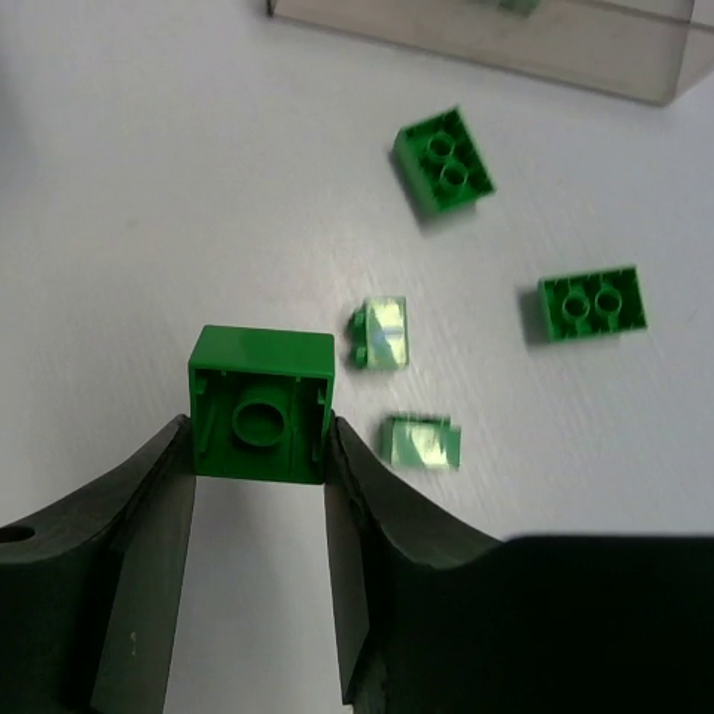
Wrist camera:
From the viewpoint of someone standing in front of the camera but facing toward the lens, on which side, right or left, does the lime green lego at (380, 323) sit relative to the green brick at (261, 383)?
1. left
2. right

1

If the photo is flipped horizontally, on which side of the green brick at (261, 383) would the lime green lego at (380, 323) appear: left or right?
1. right
2. left

2

For a time-of-flight sensor at the lens, would the lime green lego at (380, 323) or the green brick at (261, 383) return its echo earlier? Choose the lime green lego at (380, 323) or the green brick at (261, 383).
1. the green brick
2. the lime green lego

1

